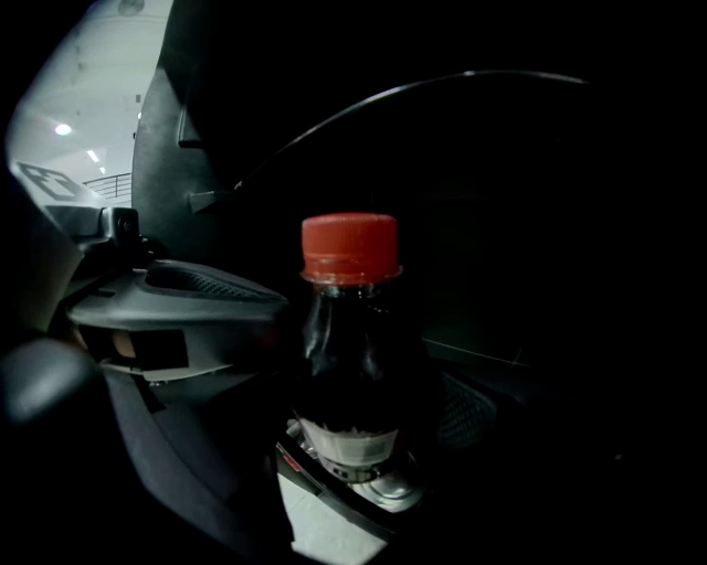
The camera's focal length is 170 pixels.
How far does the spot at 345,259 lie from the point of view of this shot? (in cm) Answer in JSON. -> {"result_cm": 6.9}
